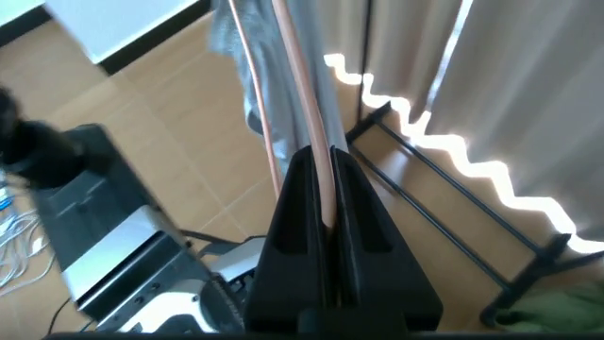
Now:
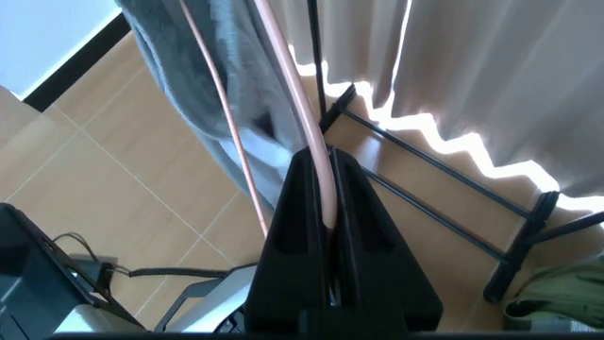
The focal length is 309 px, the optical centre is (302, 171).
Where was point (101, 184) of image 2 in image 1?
[147, 147]
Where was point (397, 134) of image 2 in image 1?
[425, 152]
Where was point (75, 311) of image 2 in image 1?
[142, 209]
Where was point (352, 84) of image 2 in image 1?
[390, 98]
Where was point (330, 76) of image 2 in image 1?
[373, 88]
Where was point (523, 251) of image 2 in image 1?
[527, 283]
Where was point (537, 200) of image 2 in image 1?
[550, 239]
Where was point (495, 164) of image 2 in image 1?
[516, 194]
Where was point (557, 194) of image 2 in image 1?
[569, 235]
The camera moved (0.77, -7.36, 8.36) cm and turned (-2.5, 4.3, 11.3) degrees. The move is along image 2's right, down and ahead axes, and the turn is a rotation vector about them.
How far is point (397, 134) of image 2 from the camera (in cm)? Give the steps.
Same point in image 1: (425, 152)
Lens distortion: small
Corrected for the turn = (425, 152) rotated by (2.5, -4.3, -11.3) degrees = (392, 118)
Disparity in y = 118 - 134 = -16 px
Pixels from centre = 118 - 171 = -53 px
Depth = (focal length * move down - pixels from centre * move ahead) / disparity = (309 * (-7.36) - (-53) * 8.36) / (-16) = (-2274.24 - (-443.08)) / (-16) = -1831.16 / (-16) = 114.4 cm
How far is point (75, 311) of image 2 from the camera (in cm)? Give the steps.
Same point in image 1: (142, 209)
Lens distortion: small
Corrected for the turn = (142, 209) rotated by (2.5, -4.3, -11.3) degrees = (123, 231)
Disparity in y = 231 - 311 = -80 px
Pixels from centre = 231 - 171 = 60 px
Depth = (focal length * move down - pixels from centre * move ahead) / disparity = (309 * (-7.36) - 60 * 8.36) / (-80) = (-2274.24 - 501.6) / (-80) = -2775.84 / (-80) = 34.7 cm
